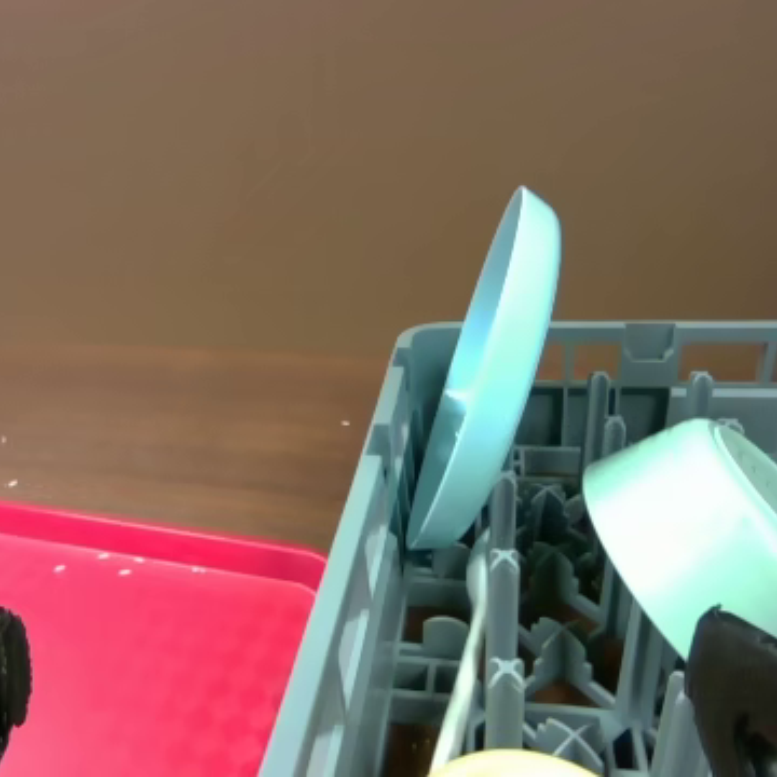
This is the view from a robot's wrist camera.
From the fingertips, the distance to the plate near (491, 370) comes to 18.5cm.
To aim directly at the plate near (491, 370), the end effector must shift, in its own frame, down.
